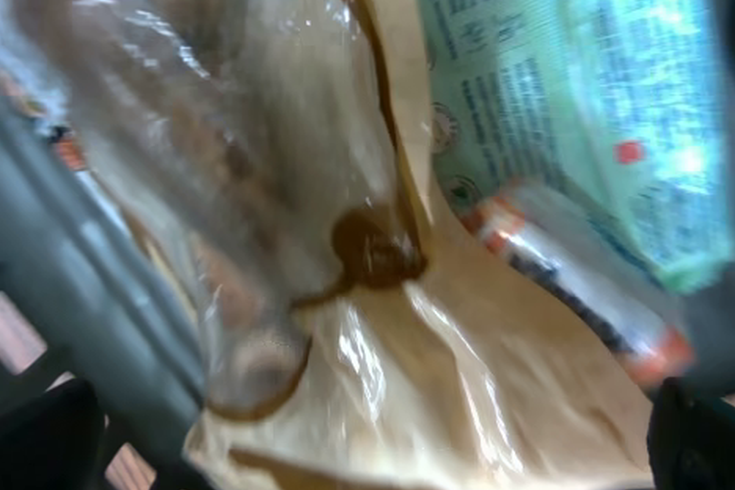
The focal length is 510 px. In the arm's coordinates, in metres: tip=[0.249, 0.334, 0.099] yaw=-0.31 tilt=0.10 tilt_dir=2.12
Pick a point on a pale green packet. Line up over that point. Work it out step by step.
Pale green packet: at (570, 25)
Spot straight below the gripper: (366, 244)
Offset right in the picture ≈ 0.045 m
Offset up in the picture ≈ 0.067 m
Picture right, in the arm's axes = (cos(yaw), sin(yaw)) = (cos(-0.31), sin(-0.31)) = (0.952, -0.305)
Picture up, in the arm's axes = (-sin(yaw), cos(yaw)) = (0.305, 0.952)
Move = offset right · picture right + offset up · picture up = 0.045 · (0.952, -0.305) + 0.067 · (0.305, 0.952) = (0.063, 0.050) m
Goal = tip + move = (0.249, 0.334) + (0.063, 0.050) = (0.312, 0.384) m
Distance to move = √(0.063² + 0.050²) = 0.080 m
Lined up before moving (within 0.02 m)? 0.080 ≥ 0.02, so no
